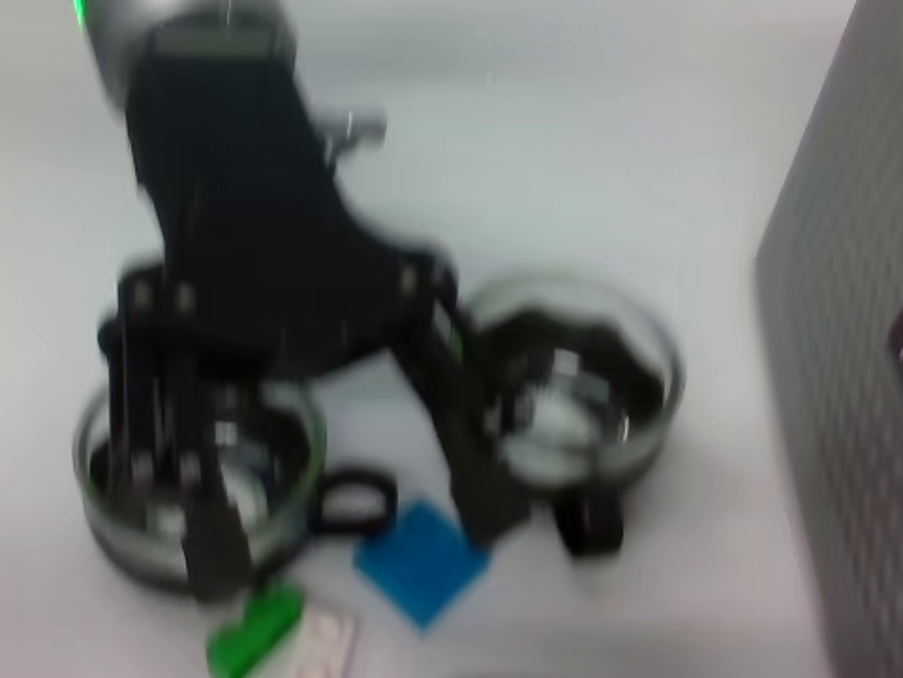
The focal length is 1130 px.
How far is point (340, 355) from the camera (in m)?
0.268
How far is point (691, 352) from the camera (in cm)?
42.4
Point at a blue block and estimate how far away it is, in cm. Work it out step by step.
Location: (423, 560)
Endpoints: (392, 530), (456, 594)
Size in pixels = √((456 − 392)² + (594 − 530)²) = 91 px
Actual size ≈ 2.7 cm
Depth = focal length × actual size / size in pixels = 1130 × 2.7 / 91 = 33.5 cm
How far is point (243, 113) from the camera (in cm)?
28.8
